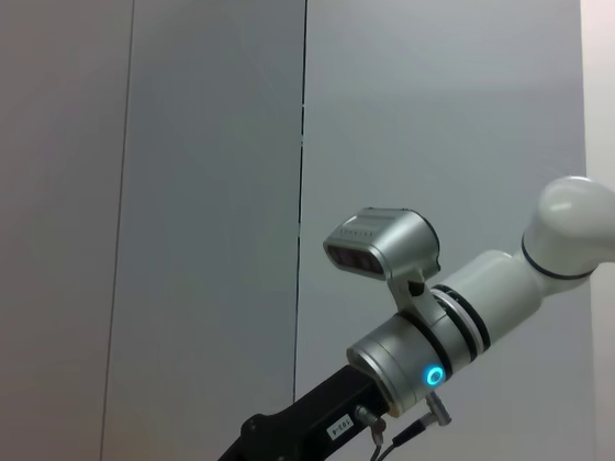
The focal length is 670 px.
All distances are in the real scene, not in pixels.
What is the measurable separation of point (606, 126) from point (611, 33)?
0.313 m

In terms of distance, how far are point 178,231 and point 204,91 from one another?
179 mm

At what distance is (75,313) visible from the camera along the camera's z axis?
0.588 metres

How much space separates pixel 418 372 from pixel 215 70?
47.6cm

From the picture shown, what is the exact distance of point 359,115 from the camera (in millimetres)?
1012

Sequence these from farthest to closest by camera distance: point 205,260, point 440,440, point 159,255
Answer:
point 440,440 → point 205,260 → point 159,255

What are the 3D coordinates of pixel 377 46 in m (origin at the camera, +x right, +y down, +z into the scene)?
(0.104, -0.277, 1.020)

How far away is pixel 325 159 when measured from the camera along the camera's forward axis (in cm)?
102.0

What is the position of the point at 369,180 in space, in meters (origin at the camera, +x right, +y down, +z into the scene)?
(0.091, -0.074, 0.989)

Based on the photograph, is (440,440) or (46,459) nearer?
(46,459)

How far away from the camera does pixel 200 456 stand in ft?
2.472

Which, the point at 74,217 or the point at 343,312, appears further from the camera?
the point at 343,312

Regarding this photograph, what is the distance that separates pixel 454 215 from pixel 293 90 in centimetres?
30.5

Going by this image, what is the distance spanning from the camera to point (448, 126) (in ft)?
3.147

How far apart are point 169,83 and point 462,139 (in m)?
0.427

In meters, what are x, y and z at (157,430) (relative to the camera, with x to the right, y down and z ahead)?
(-0.155, 0.207, 0.685)

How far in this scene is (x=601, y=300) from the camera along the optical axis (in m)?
2.179

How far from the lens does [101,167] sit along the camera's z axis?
0.628 m

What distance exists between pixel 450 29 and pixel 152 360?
0.635 metres

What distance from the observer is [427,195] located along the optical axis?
0.953 meters

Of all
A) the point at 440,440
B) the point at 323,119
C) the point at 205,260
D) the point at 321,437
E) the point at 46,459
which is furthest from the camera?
the point at 323,119

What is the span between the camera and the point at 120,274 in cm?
64.3

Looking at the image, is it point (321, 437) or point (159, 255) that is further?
point (159, 255)
